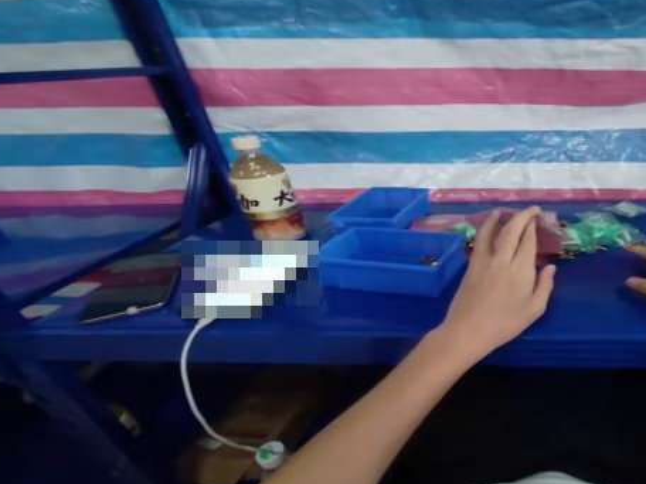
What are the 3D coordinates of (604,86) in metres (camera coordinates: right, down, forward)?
(0.403, -0.311, 0.558)

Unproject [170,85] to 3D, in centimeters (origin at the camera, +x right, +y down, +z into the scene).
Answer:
(-20.6, -30.4, 76.4)

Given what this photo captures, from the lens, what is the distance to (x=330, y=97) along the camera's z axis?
73.2cm

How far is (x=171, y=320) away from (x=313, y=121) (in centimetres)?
44.6

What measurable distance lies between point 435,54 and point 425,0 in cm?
9.1

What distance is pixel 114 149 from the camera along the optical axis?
93.5 centimetres

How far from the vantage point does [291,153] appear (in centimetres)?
81.4

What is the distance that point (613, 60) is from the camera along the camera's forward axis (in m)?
0.52

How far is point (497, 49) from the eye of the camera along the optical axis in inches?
23.27

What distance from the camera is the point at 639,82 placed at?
1.742 feet

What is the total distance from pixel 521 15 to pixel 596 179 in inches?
13.25

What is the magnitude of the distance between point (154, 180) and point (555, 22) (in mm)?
750

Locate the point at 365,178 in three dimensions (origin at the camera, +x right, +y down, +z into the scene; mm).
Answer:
(71, -144, 780)

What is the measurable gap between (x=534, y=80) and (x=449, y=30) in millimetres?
156

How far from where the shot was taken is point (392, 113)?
0.72 metres

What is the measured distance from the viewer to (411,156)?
2.514 ft

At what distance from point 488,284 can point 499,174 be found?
43.1cm

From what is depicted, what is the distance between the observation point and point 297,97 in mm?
746
